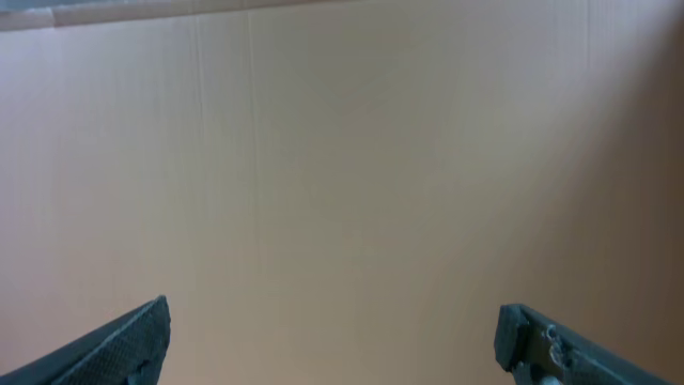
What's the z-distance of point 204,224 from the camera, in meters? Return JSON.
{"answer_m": 0.633}

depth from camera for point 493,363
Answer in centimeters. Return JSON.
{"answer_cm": 60.4}

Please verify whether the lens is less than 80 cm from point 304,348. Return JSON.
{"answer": true}

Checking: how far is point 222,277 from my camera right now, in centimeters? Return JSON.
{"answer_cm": 64.0}

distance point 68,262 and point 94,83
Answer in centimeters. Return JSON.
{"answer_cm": 34.6}

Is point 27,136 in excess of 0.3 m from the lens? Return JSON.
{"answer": true}

